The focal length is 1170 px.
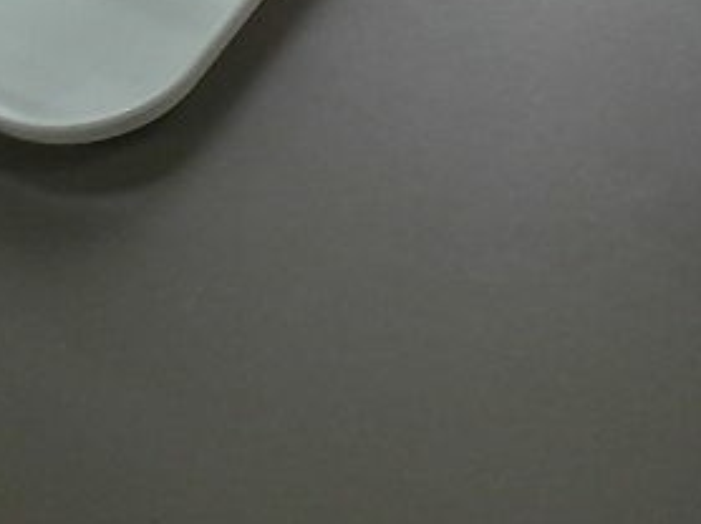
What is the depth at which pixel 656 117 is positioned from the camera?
12.06 inches

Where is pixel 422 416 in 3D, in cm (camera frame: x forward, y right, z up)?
(26.6, 1.6, -3.5)

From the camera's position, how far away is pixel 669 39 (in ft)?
1.06

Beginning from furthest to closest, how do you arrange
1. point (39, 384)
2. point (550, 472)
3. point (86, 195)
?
1. point (86, 195)
2. point (39, 384)
3. point (550, 472)

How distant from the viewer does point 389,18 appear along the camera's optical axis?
338 millimetres

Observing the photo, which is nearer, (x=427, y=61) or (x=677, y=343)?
(x=677, y=343)

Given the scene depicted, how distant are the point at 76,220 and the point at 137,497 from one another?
0.08 meters

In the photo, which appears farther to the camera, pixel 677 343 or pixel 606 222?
pixel 606 222

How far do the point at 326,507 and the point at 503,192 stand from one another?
0.09 metres

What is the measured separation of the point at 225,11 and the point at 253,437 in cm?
13.1

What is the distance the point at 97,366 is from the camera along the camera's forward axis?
283 mm

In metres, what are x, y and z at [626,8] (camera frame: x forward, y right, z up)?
(0.330, 0.080, 0.073)

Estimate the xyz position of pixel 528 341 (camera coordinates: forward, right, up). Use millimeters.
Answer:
(273, 41, -19)

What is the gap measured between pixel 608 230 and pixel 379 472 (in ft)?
0.27

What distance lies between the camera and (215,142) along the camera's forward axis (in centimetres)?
31.8

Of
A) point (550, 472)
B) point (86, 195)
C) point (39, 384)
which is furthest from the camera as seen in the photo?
point (86, 195)

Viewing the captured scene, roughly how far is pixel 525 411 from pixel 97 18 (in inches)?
6.70

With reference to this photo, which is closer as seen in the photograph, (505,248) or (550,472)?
(550,472)

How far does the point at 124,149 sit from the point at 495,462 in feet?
0.44

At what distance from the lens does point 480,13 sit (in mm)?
336

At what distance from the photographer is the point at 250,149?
315mm

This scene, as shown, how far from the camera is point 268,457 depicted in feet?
0.87

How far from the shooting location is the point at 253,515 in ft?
0.85
